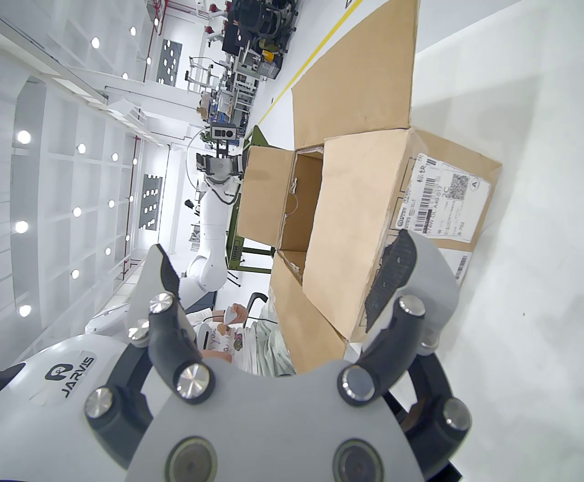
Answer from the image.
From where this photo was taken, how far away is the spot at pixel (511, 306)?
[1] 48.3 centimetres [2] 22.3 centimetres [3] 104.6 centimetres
[2] 22.3 centimetres

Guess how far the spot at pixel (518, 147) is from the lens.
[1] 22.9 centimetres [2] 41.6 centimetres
[1] 22.9 centimetres

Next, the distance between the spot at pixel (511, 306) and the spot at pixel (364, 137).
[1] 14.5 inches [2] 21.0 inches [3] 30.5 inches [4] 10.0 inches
[4] 10.0 inches

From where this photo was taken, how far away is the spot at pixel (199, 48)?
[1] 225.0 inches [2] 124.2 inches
[1] 225.0 inches

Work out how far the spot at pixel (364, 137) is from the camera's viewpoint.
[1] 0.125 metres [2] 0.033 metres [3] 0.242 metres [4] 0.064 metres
[3] 0.242 metres

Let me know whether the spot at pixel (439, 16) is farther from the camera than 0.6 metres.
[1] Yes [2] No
[1] Yes

